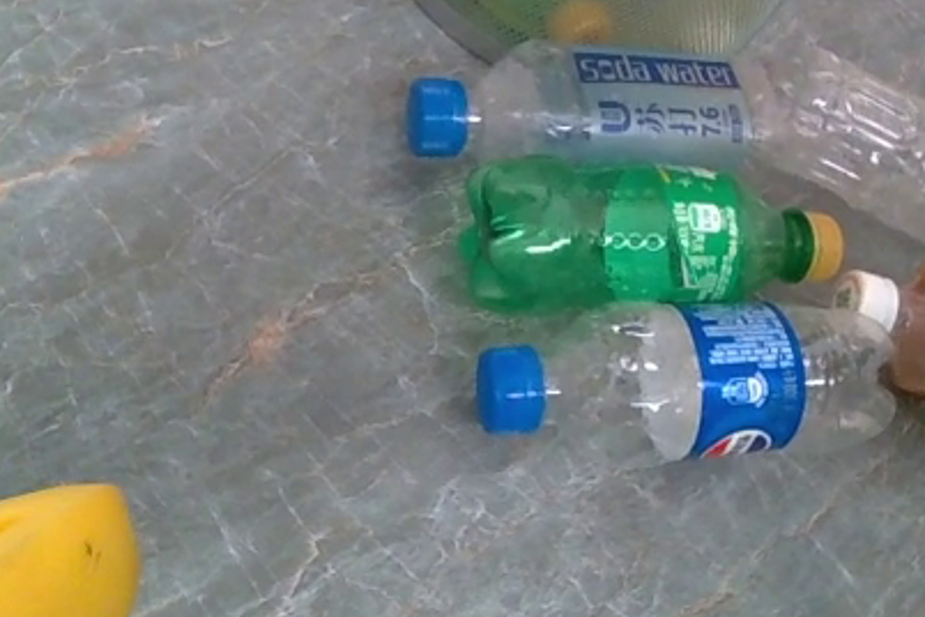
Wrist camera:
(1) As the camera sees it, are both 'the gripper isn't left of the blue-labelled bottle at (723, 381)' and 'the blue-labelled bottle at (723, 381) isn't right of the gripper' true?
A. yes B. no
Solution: B
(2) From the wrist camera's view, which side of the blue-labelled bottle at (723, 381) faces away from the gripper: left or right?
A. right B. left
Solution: A
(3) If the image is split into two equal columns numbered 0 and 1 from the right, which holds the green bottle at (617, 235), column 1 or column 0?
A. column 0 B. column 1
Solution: A
